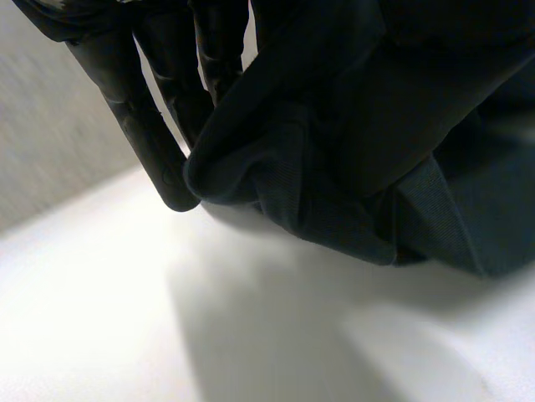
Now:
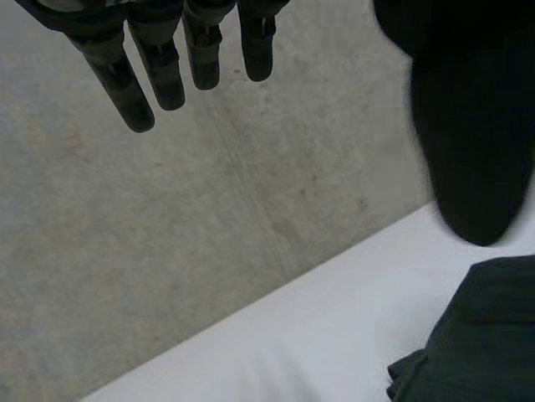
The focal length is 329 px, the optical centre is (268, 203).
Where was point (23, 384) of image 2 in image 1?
out of view
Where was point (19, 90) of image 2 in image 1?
out of view
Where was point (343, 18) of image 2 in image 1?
out of view
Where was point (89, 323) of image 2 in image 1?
out of view
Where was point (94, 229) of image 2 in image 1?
out of view
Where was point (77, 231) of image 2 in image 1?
out of view
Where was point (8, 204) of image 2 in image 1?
out of view
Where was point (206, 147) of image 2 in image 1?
out of view
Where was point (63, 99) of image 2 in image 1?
out of view
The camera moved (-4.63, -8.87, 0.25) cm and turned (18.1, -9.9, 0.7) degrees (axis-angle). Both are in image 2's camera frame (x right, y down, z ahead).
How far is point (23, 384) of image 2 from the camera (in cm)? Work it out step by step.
In image 1: out of view, so can't triangulate
Depth ≈ 54.5 cm
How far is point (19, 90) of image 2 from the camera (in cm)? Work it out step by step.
In image 1: out of view, so can't triangulate
Depth ≈ 54.2 cm
